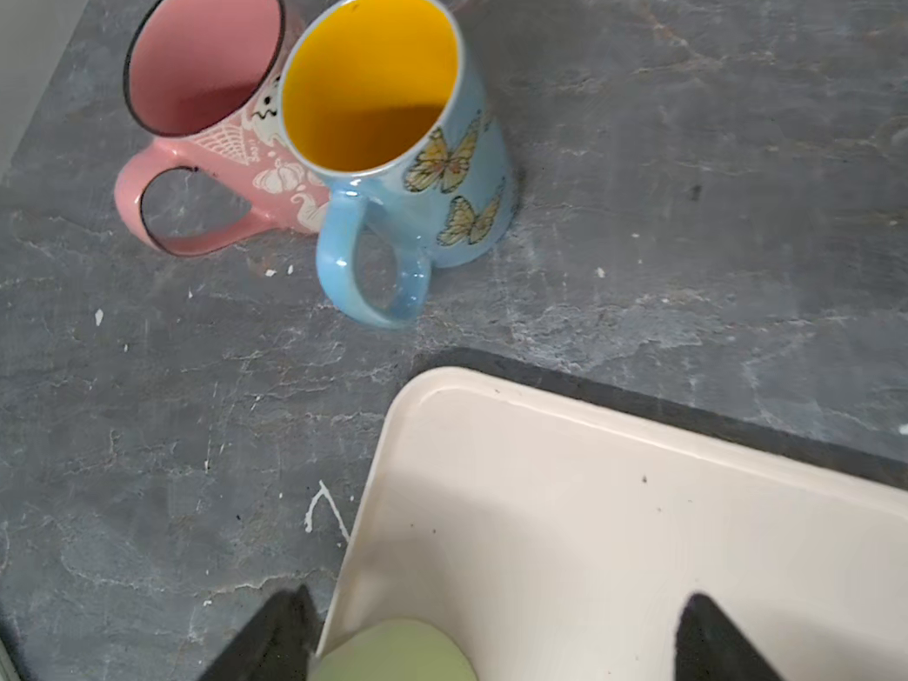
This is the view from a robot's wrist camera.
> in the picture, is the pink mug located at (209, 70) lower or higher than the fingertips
Higher
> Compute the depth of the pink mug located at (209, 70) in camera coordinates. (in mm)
~310 mm
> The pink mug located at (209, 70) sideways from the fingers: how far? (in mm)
Left 145 mm
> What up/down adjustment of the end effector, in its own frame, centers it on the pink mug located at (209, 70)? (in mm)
Up 43 mm
